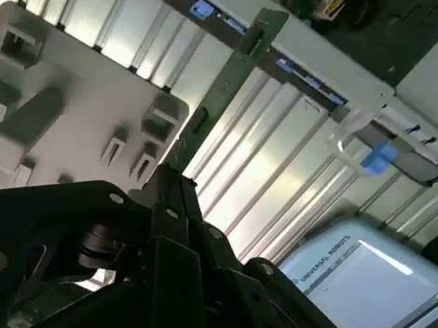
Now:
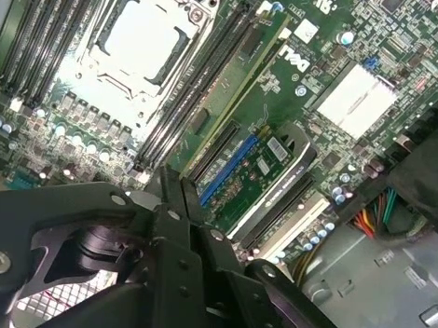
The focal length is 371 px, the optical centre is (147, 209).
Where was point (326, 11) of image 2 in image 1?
out of view
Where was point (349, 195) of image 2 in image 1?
out of view
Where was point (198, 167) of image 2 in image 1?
out of view
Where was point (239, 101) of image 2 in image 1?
out of view
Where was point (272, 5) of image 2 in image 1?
out of view
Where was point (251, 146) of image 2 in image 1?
out of view
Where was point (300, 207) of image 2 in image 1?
out of view
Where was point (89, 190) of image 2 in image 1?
on the gripper
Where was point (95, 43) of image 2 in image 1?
out of view
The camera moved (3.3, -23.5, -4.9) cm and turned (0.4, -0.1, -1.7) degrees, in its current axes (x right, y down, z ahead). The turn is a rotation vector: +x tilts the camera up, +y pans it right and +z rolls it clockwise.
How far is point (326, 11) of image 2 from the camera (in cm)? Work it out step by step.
In image 1: out of view, so can't triangulate
Depth by eye ≈ 25.3 cm
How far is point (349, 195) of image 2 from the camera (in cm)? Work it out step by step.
In image 1: out of view, so can't triangulate
Depth by eye ≈ 31.0 cm
